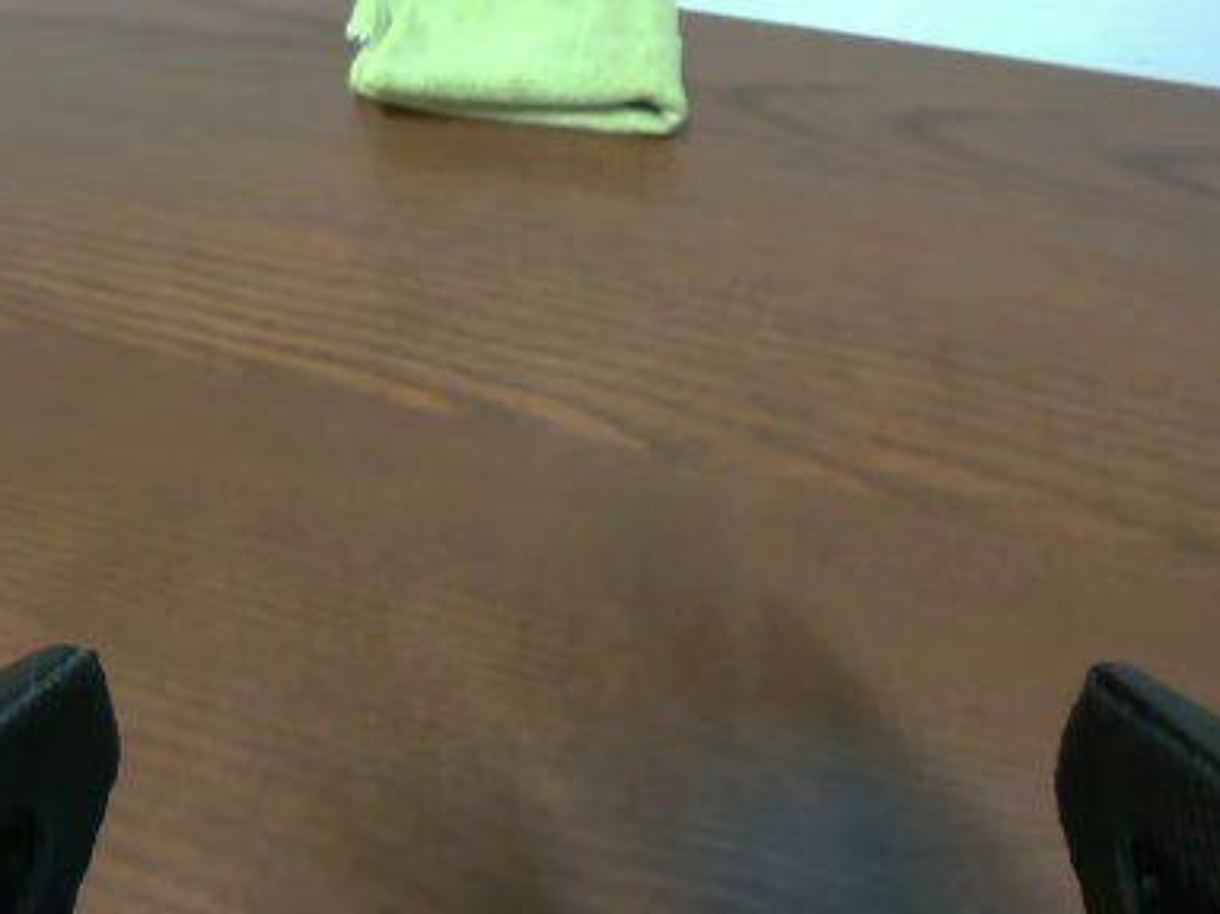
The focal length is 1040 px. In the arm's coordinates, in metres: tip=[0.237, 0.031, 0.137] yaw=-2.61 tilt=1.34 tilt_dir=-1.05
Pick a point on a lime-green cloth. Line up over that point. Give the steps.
Lime-green cloth: at (504, 36)
Spot straight below the gripper: below the image
Error right in the image: about -0.030 m
Error up in the image: about 0.401 m
Image right, in the arm's axes = (cos(yaw), sin(yaw)) = (cos(-2.61), sin(-2.61)) = (-0.862, -0.507)
Image up, in the arm's axes = (-sin(yaw), cos(yaw)) = (0.507, -0.862)
Move = error right * image right + error up * image up = -0.030 * (-0.862, -0.507) + 0.401 * (0.507, -0.862) = (0.229, -0.330) m
Goal = tip + move = (0.237, 0.031) + (0.229, -0.330) = (0.466, -0.299) m
Distance to move = sqrt(0.229^2 + (-0.330)^2) = 0.402 m
Lined up before the move (within 0.02 m)? 0.402 >= 0.02, so no
